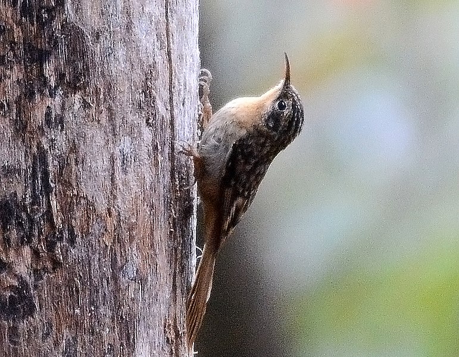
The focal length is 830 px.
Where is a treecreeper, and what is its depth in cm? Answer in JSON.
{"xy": [236, 168], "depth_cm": 34.3}
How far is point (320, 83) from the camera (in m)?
0.442
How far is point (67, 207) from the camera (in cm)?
27.6
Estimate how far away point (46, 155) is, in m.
0.272
